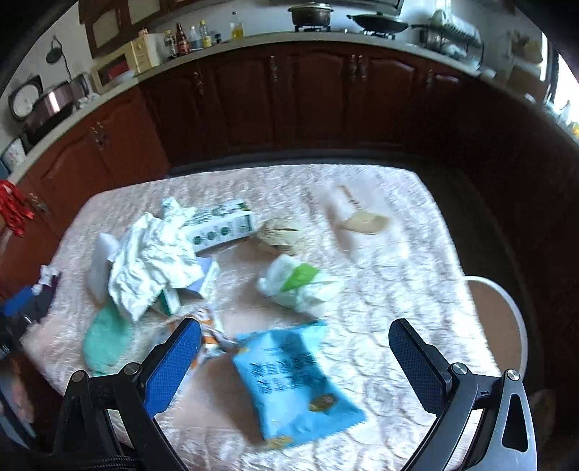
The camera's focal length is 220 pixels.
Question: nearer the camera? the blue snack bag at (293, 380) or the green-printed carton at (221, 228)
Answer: Looks like the blue snack bag.

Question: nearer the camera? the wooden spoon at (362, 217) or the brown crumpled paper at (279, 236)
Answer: Looks like the brown crumpled paper.

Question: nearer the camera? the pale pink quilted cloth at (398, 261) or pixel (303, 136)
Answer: Looks like the pale pink quilted cloth at (398, 261).

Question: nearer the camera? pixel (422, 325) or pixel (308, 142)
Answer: Looks like pixel (422, 325).

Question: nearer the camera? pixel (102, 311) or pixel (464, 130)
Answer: Looks like pixel (102, 311).

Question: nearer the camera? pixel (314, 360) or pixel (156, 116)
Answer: Looks like pixel (314, 360).

